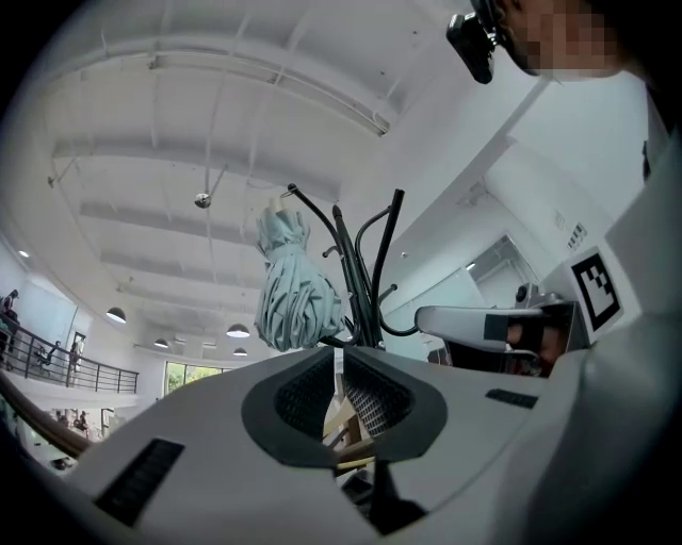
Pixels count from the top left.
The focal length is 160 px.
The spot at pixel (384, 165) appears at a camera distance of 1.56 m.
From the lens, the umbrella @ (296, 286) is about 0.18 m away.
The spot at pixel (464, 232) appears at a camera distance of 2.42 m.
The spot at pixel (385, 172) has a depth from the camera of 1.54 m.
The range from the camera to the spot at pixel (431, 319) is 0.12 m.
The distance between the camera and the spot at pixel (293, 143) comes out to 1.65 m.
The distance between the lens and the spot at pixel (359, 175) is 1.98 m.
